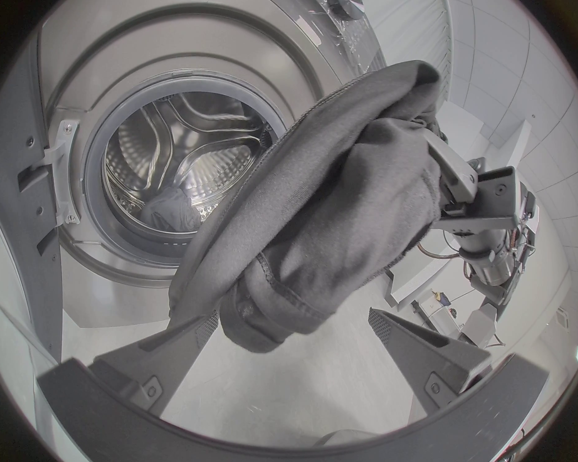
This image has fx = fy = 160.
- Let me know whether the point at (329,160) is farther from the camera than 1 inch.
- yes
- Could you tell me how far apart the point at (173,135) and the point at (403,126) really are in inches? Roughly is fine.
- I'd say 19 inches.
- At what distance from the camera does the point at (173,135) appear in inches? Roughly is fine.
- Roughly 12 inches from the viewpoint.
- Is the point at (384,290) or is the point at (403,126) the farther one from the camera?
- Farther: the point at (384,290)
- Tell me how far into the scene the point at (251,359) sits, measured from the camera. Use inches. Roughly is fine.
- Somewhere near 18 inches.
- What distance is the point at (427,295) from the camera at in inches? Roughly is fine.
- The camera is 69 inches from the point at (427,295).
- please estimate depth for the point at (209,145)
Use inches. Roughly is fine.
- It's 16 inches away.
